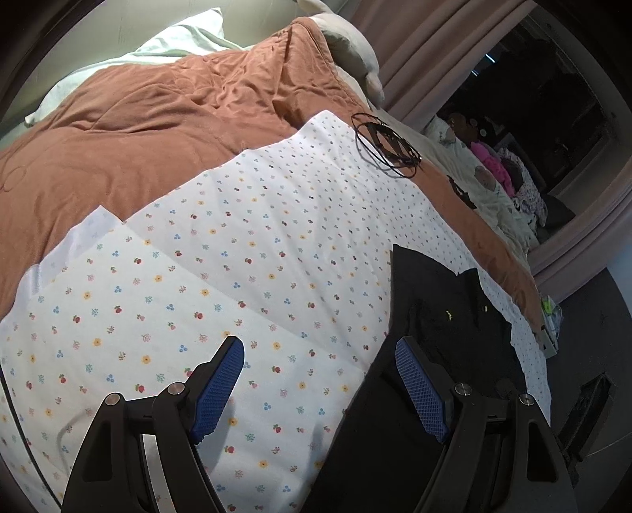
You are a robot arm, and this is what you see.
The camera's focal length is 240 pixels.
In three-dimensional space, how far apart are the rust-brown quilt at (138, 130) and the point at (410, 249)?
About 51.2 centimeters.

Range to the rust-brown quilt at (138, 130)?
About 25.5 centimeters.

Please tell me the depth of the point at (500, 411) as seen from the camera.
Estimated at 5.6 centimeters.

Any idea how far the point at (305, 291) is from the point at (443, 239)?
That's roughly 42.3 centimeters.

Distance from camera to the point at (305, 291): does it exceed 10 centimeters?
yes

Along the viewing direction, how far away is the point at (410, 249)?
I'd estimate 41.1 centimeters.

If I'm looking through this camera, how far away is the point at (201, 291)?
Maybe 20.4 centimeters.

how far is the point at (488, 335) from the point at (500, 411) in real life
The distance is about 47.6 centimeters.

